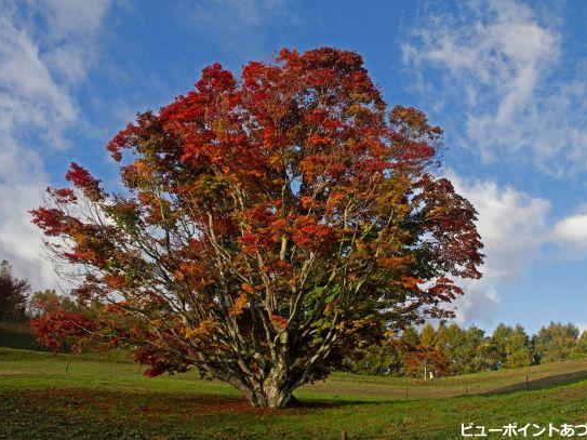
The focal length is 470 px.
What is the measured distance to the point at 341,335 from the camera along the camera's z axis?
23.3 metres

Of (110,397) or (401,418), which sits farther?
(110,397)

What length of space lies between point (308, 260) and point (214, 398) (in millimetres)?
11552

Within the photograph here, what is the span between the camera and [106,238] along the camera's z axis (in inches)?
869

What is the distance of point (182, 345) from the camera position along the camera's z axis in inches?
966

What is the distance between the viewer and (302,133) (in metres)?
22.4

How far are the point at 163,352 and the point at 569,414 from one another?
18.1 metres

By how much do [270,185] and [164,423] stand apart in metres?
11.2

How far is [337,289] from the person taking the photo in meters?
22.9

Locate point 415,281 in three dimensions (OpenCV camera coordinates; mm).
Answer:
(5156, 2598, 19905)

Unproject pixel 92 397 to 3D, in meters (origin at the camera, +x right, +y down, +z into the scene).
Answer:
(-9.71, 8.56, 22.70)

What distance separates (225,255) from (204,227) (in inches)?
77.7

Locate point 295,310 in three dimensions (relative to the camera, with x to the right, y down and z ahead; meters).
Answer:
(0.10, 4.15, 21.55)

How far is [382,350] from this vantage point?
28109mm

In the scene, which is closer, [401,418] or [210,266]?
[401,418]

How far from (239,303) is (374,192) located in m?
7.85

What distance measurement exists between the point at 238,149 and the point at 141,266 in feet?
24.5

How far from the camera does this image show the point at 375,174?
67.8 feet

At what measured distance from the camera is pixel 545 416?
15328 mm

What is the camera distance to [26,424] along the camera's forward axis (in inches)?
589

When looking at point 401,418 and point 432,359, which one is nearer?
point 401,418
